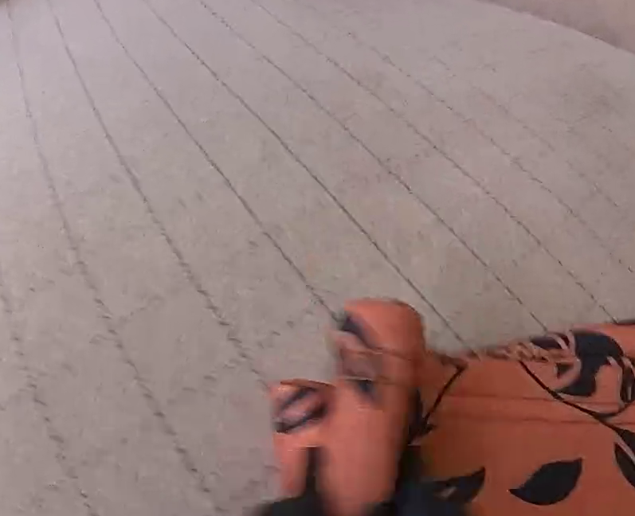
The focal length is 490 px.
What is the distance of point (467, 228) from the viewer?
17.6 cm

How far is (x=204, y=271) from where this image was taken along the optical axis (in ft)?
0.500

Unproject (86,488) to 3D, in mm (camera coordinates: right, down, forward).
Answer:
(-62, 57, 108)

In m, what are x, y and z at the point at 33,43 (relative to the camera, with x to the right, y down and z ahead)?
(-0.174, -0.138, 0.244)

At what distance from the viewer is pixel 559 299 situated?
0.161 meters

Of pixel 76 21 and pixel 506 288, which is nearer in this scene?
pixel 506 288

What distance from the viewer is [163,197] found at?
17.1 cm

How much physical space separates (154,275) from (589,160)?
8.10 inches

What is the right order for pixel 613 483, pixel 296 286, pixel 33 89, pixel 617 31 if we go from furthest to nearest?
pixel 617 31 → pixel 33 89 → pixel 296 286 → pixel 613 483

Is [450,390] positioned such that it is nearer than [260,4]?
Yes

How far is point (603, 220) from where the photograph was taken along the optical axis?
0.190 metres

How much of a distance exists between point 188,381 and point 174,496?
0.106ft

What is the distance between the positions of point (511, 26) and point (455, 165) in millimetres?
191

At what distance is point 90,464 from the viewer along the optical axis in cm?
11.2

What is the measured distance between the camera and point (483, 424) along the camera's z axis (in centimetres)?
11.7

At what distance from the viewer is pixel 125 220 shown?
16.3cm

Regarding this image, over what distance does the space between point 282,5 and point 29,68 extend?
15.3 cm

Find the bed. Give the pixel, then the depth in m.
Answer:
[119,267], 0.151 m
